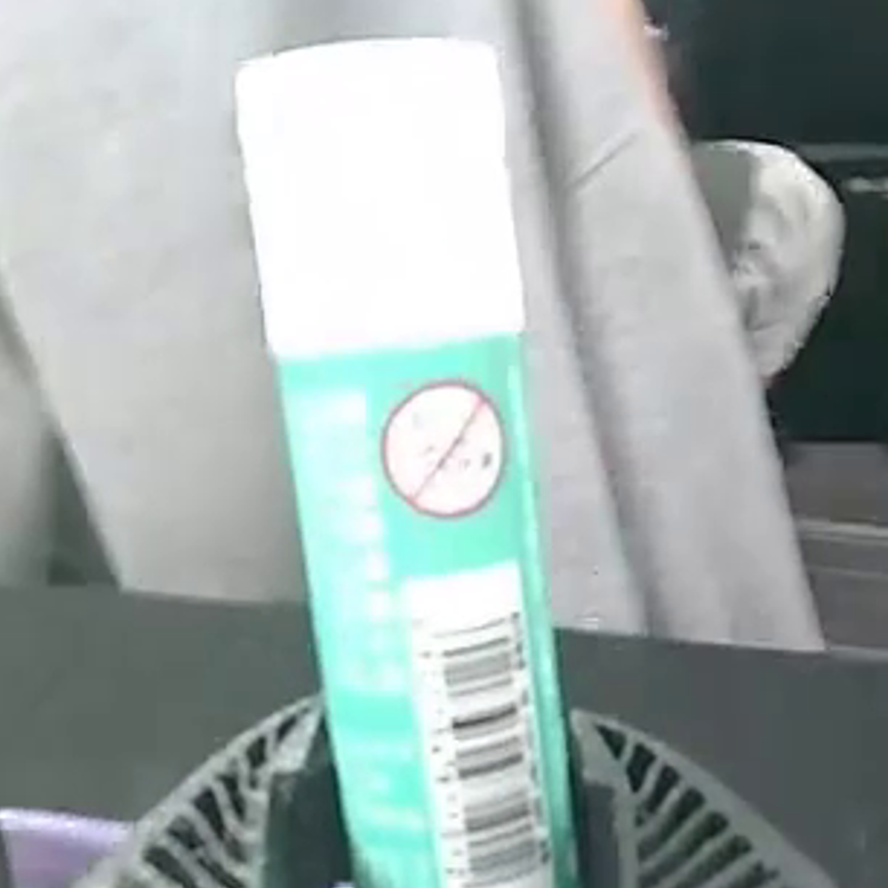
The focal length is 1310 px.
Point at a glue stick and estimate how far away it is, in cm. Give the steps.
Location: (422, 561)
Edge pixels: (309, 574), (537, 551)
Span in pixels = √((537 − 309)² + (574 − 551)²) = 229 px
True span ≈ 2.0 cm
Distance = focal length × true span ÷ span in pixels = 1310 × 2.0 ÷ 229 = 11.4 cm
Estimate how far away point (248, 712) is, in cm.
44.0
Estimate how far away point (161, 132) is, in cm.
57.3
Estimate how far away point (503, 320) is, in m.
0.113
